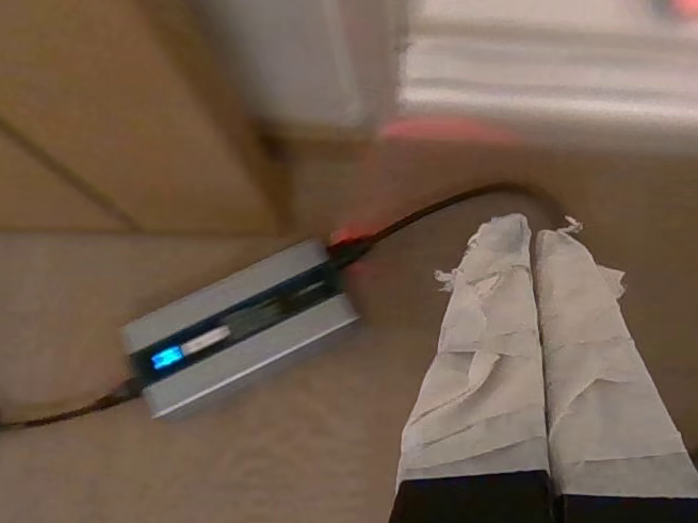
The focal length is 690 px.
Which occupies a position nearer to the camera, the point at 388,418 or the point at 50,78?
the point at 50,78

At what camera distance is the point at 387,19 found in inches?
23.25

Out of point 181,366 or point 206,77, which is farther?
point 181,366

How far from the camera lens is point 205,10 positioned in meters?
0.58

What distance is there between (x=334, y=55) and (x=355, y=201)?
0.19 metres

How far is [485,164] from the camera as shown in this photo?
2.551 feet

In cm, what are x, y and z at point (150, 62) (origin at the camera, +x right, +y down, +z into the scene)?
(-11.8, -12.2, 44.8)

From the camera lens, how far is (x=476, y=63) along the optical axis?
73.8 centimetres

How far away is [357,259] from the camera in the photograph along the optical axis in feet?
2.50

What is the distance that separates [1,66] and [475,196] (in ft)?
1.54

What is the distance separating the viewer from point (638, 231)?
739mm

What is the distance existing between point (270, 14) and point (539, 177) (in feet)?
1.15

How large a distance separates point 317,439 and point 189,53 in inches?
16.01

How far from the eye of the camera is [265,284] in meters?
0.72

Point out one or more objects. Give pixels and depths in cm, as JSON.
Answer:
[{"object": "small grey box", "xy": [240, 326], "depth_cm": 70.7}]

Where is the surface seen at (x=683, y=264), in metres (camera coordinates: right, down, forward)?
(0.372, 0.003, 0.725)

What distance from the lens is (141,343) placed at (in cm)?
70.9
